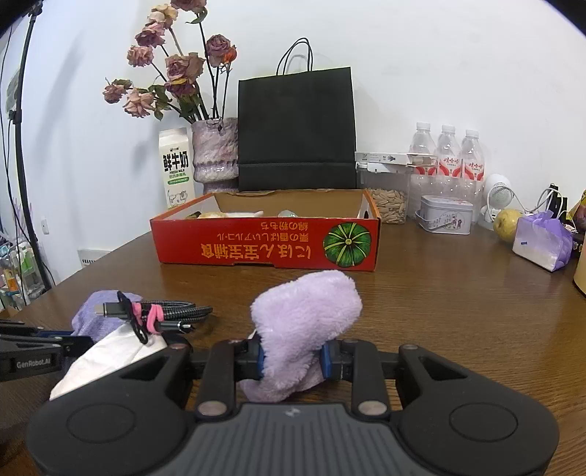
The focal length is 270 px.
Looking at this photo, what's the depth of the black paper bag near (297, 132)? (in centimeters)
Estimated at 50.7 cm.
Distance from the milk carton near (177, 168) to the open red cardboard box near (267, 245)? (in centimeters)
About 36.8 cm, straight-line.
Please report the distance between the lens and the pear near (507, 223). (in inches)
Somewhere near 15.8 in.
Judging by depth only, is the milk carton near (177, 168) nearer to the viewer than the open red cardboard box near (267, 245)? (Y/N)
N
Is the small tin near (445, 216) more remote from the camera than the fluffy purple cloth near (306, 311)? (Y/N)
Y
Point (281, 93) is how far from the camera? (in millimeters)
Somewhere near 484 mm.
